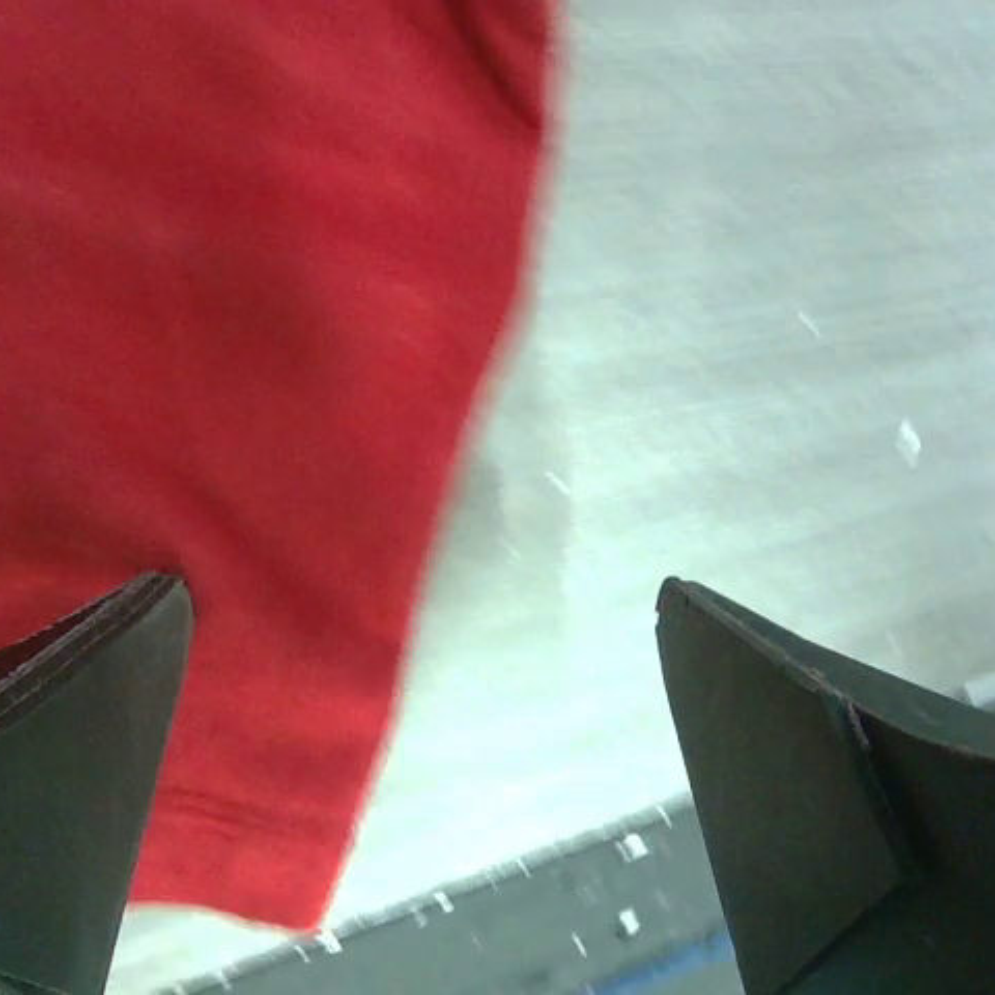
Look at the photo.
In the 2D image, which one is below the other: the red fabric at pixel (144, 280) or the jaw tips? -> the jaw tips
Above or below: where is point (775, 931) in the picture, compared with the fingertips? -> below
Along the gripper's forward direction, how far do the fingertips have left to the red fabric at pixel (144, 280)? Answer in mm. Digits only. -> 36
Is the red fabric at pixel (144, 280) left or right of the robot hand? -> left
